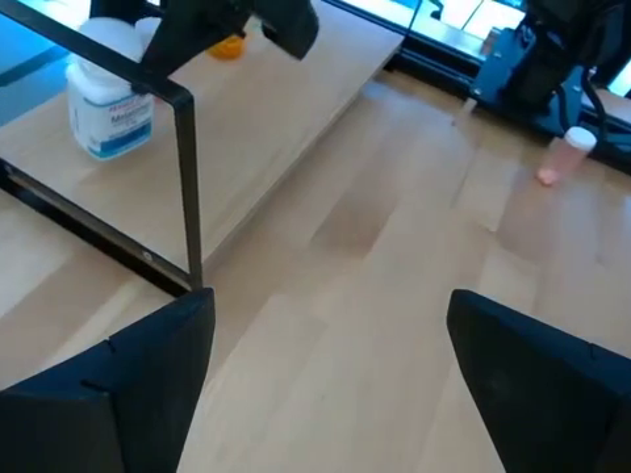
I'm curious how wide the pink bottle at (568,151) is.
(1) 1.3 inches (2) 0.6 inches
1
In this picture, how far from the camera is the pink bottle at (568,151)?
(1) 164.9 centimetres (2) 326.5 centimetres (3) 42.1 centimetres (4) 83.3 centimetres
3
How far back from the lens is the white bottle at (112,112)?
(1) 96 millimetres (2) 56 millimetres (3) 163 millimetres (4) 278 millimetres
4
